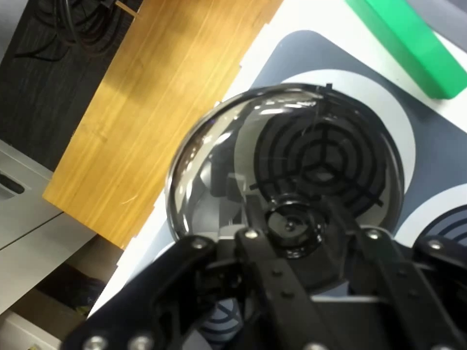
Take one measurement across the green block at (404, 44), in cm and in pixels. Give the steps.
Actual span ≈ 2.4 cm
Edges: (392, 55), (427, 25)
Span in the image = √((427 − 392)² + (55 − 25)²) = 46 px
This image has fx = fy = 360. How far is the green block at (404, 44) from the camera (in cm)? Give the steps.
Depth = focal length × actual span / span in the image = 360 × 2.4 / 46 = 18.8 cm
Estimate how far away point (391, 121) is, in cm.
22.4
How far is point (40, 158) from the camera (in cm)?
118.5
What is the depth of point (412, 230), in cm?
24.0
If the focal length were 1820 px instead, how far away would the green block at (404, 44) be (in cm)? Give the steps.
Depth = focal length × actual span / span in the image = 1820 × 2.4 / 46 = 95.0 cm
